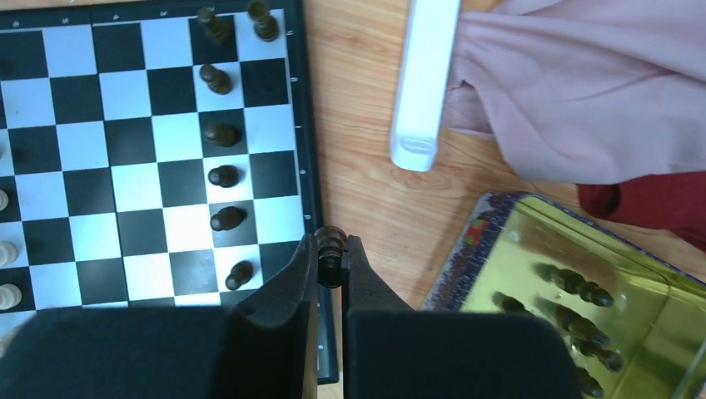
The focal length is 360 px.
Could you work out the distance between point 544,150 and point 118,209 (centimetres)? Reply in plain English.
The actual distance between point 544,150 and point 118,209 is close to 28.9 centimeters.
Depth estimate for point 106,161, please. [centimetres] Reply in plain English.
The estimated depth of point 106,161 from the camera is 24.3 centimeters.
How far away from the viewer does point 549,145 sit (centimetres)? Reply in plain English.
The z-distance from the camera to point 549,145 is 23.3 centimeters.
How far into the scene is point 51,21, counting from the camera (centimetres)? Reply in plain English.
The distance from the camera to point 51,21 is 23.5 centimeters.
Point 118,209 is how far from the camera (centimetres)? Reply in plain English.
From the look of it, point 118,209 is 24.5 centimeters from the camera.
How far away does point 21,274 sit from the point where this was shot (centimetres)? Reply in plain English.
The range from the camera to point 21,274 is 24.6 centimeters.
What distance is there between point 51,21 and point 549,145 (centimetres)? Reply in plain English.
Taking depth into account, point 51,21 and point 549,145 are 33.9 centimeters apart.
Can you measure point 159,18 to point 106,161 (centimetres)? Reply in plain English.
The segment joining point 159,18 and point 106,161 has a length of 10.3 centimeters.
